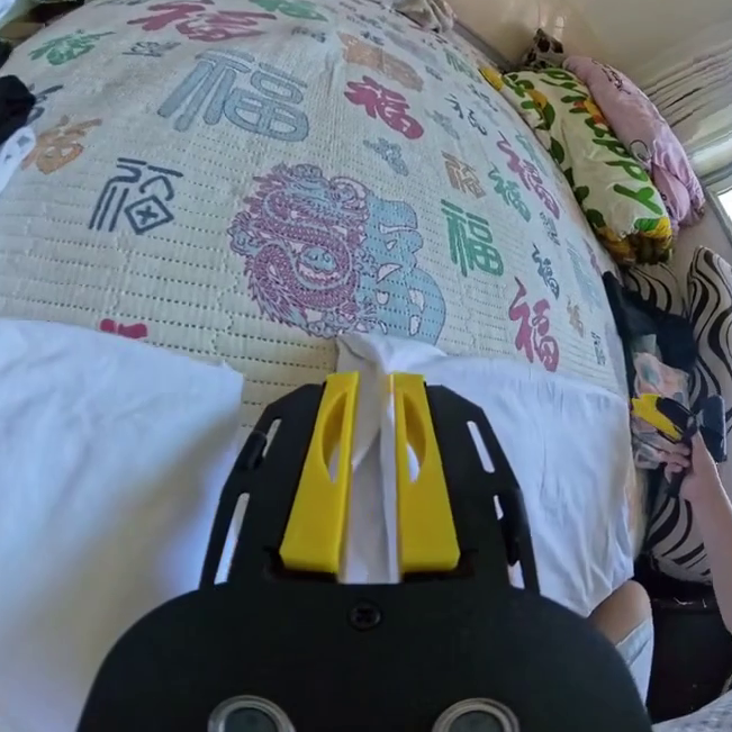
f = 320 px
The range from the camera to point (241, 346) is 168 mm.
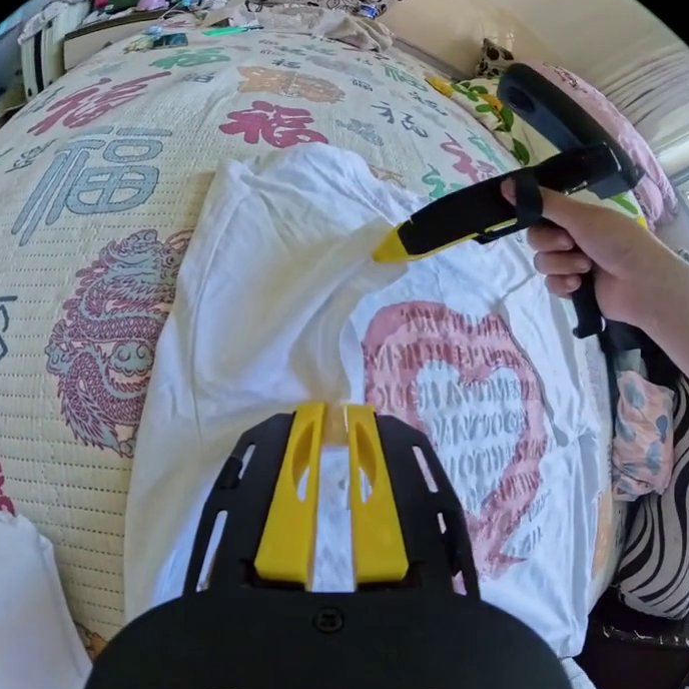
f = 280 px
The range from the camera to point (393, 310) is 210 mm.
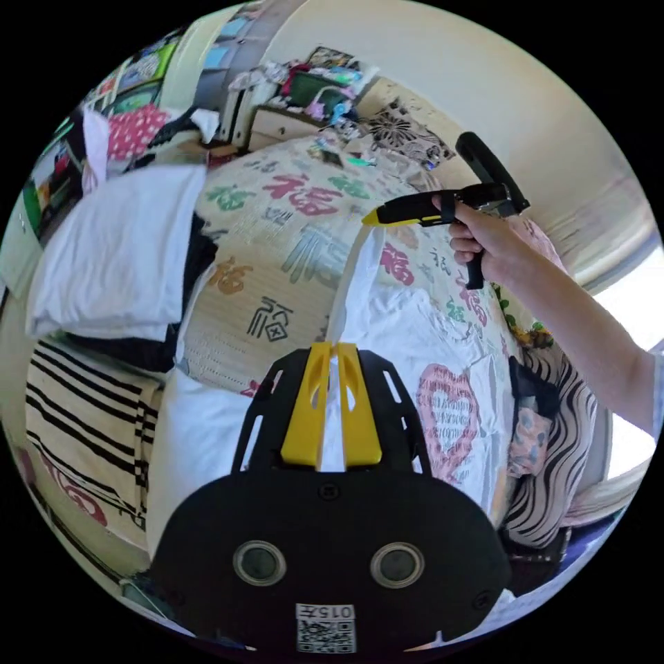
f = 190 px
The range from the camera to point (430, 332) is 383 mm.
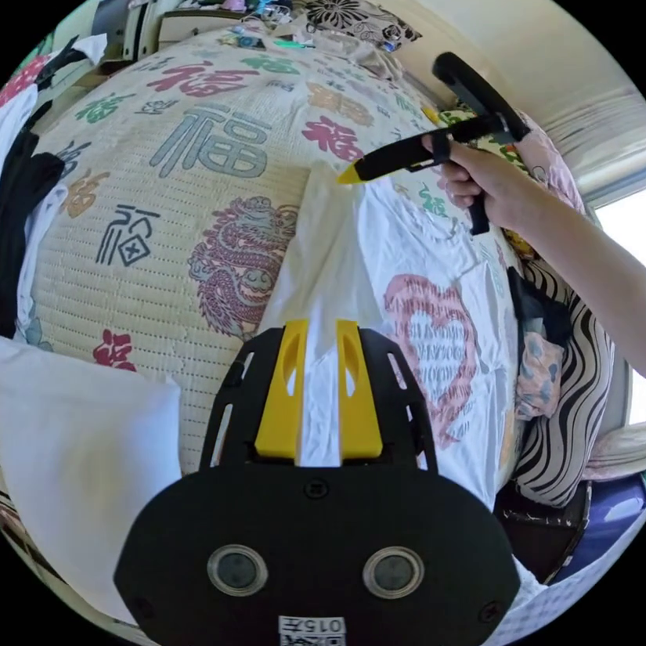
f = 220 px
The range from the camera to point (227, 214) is 181 mm.
